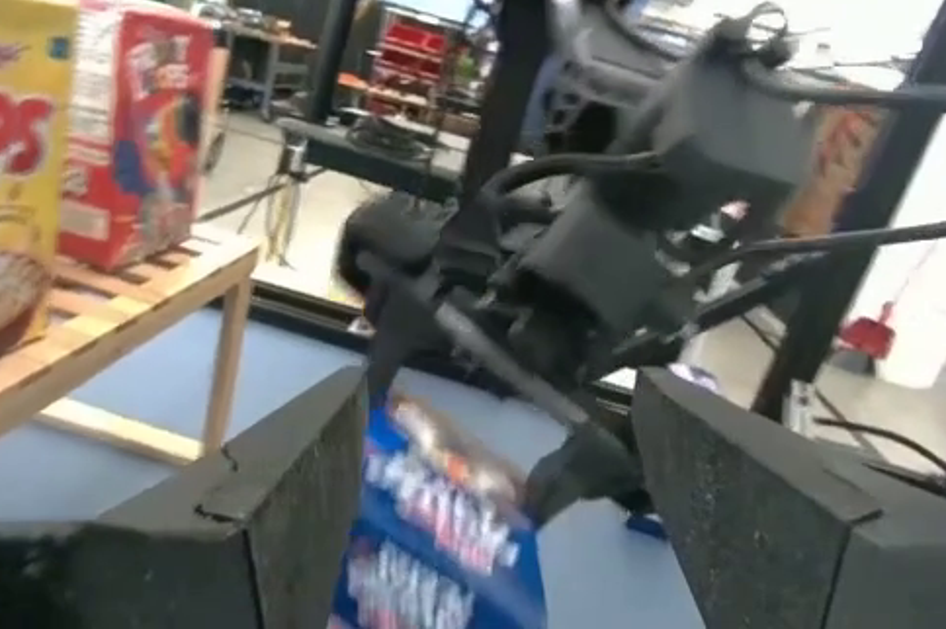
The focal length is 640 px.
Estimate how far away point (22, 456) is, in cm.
40.8
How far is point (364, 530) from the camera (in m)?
0.158
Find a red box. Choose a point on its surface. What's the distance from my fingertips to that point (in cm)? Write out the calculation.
Where the fingertips would meet: pixel (504, 394), depth ≈ 11.0 cm
Red box: pixel (147, 43), depth ≈ 28.2 cm
Ahead = object depth - fingertip depth = 28.2 - 11.0 = 17.2 cm
Right of the fingertips ≈ -14.4 cm
Down from the fingertips ≈ -12.7 cm
Straight-line distance = sqrt(ahead^2 + right^2 + down^2) = sqrt(17.2^2 + (-14.4)^2 + (-12.7)^2) = 25.8 cm
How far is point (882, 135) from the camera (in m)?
0.555
